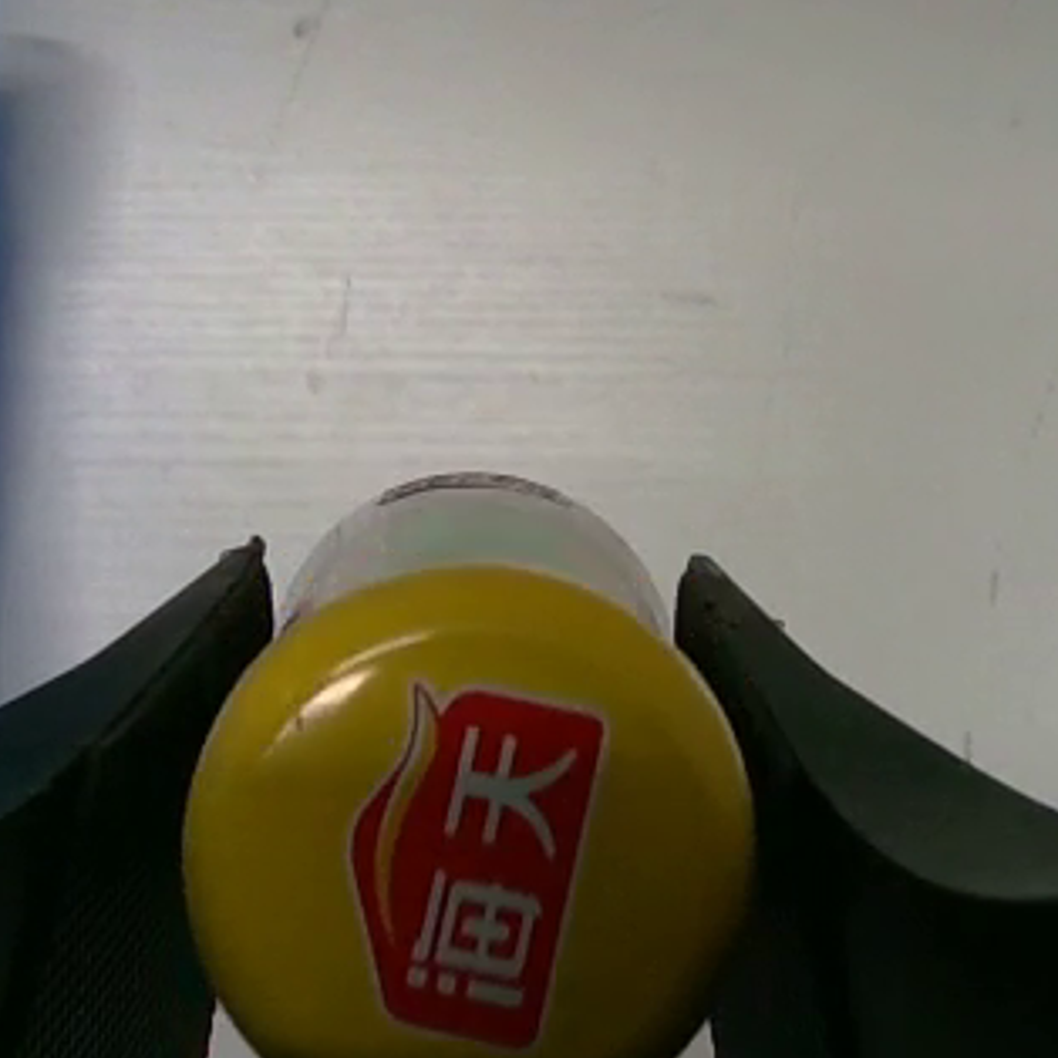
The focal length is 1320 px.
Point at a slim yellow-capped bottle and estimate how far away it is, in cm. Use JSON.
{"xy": [473, 810], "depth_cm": 8.3}
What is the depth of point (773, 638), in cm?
11.7
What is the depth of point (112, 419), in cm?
26.2
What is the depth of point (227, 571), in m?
0.140
